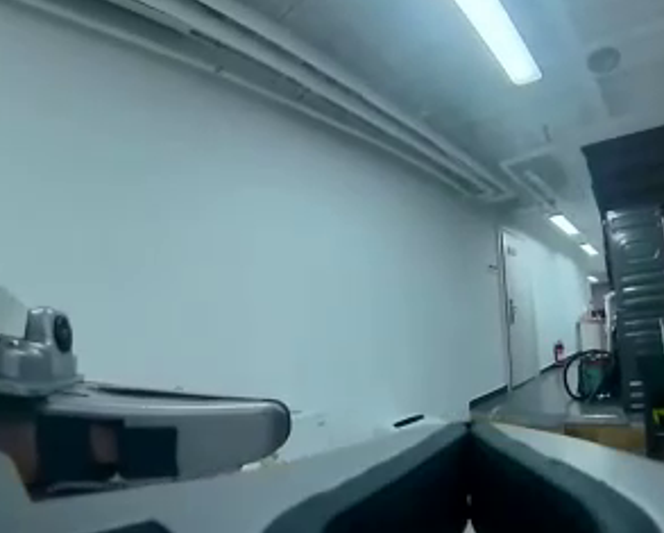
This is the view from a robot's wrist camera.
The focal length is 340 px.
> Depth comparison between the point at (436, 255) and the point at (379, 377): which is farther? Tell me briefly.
The point at (436, 255) lies farther out.
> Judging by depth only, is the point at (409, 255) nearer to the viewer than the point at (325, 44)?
no
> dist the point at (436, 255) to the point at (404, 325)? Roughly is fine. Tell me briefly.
They're about 0.8m apart.
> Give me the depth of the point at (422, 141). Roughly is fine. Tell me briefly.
Somewhere near 2.5m.
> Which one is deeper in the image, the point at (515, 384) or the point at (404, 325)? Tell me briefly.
The point at (515, 384) is deeper.
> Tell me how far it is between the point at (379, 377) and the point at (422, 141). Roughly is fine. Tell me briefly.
Just about 1.8m.
